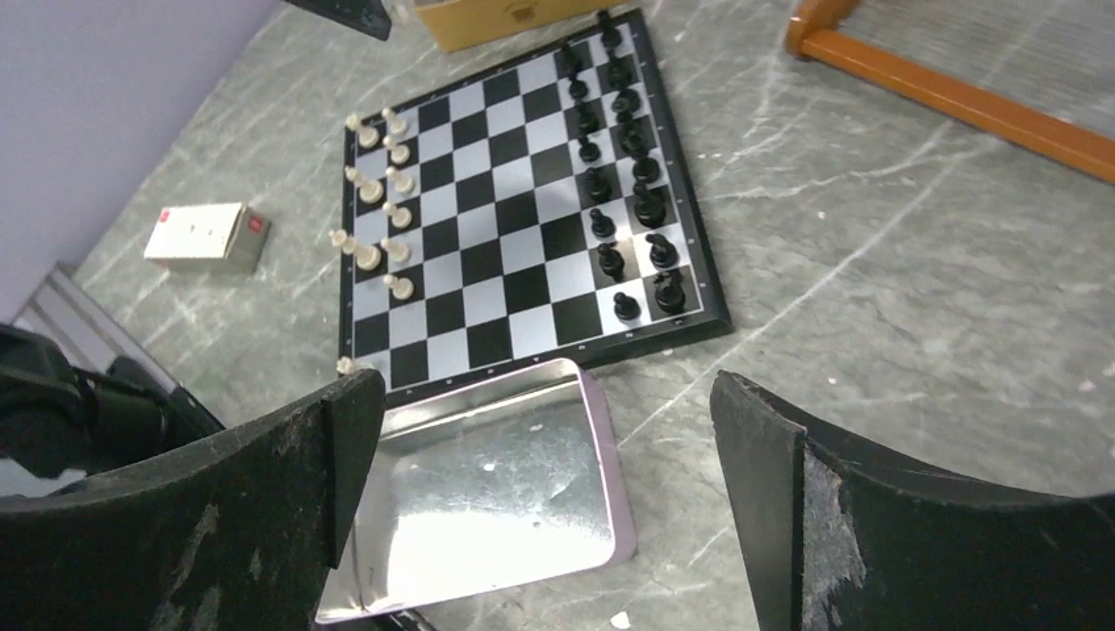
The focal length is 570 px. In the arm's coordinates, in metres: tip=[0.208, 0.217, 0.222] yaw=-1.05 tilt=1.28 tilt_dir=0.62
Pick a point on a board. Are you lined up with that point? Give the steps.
Board: pixel (509, 308)
Spot straight below the gripper: (676, 478)
Offset right in the image ~ -0.104 m
Offset up in the image ~ 0.115 m
Image right, in the arm's axes = (cos(yaw), sin(yaw)) = (cos(-1.05), sin(-1.05)) = (0.498, -0.867)
Image up, in the arm's axes = (-sin(yaw), cos(yaw)) = (0.867, 0.498)
Move = offset right * image right + offset up * image up = -0.104 * (0.498, -0.867) + 0.115 * (0.867, 0.498) = (0.048, 0.147) m
Goal = tip + move = (0.208, 0.217) + (0.048, 0.147) = (0.256, 0.364) m
Distance to move = sqrt(0.048**2 + 0.147**2) = 0.155 m
Lined up (within 0.02 m)? 0.155 >= 0.02, so no
